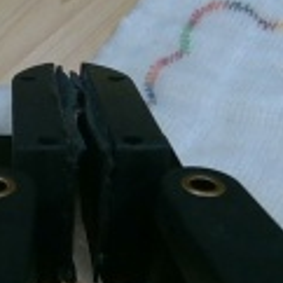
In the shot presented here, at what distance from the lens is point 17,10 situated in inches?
9.29

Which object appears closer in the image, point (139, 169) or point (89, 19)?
point (139, 169)

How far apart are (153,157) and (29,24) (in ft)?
0.553

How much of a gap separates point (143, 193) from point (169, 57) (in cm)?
15.2

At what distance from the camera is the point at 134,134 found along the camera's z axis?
0.086 m

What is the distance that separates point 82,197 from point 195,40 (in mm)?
152

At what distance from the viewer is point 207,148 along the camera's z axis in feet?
0.686

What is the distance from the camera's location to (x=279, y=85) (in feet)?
0.742

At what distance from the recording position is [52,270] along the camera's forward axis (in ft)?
0.283

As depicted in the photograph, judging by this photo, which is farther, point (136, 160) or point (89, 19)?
point (89, 19)

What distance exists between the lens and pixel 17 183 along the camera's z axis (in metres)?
0.074

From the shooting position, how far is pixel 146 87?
0.220m

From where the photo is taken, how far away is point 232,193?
7.9 cm

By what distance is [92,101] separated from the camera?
9.7 centimetres

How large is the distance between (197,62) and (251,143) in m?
0.044

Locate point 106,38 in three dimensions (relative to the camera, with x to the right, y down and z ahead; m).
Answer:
(-0.016, -0.047, 0.232)

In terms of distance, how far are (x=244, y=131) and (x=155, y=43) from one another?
0.182 ft

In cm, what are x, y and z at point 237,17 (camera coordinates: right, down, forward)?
(4.2, -5.7, 24.3)

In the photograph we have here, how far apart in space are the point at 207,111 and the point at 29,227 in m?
0.159

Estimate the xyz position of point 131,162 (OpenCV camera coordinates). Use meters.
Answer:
(-0.002, 0.003, 0.082)
